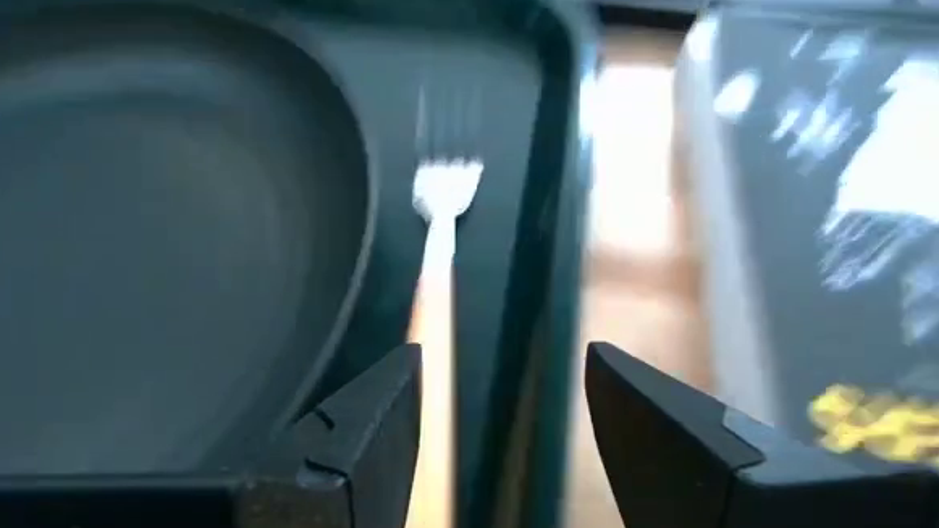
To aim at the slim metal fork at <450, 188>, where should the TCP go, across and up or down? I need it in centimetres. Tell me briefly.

Roughly 1.6 centimetres left and 1.7 centimetres up.

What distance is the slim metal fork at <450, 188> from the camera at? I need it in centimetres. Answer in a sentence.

It's 19.1 centimetres away.

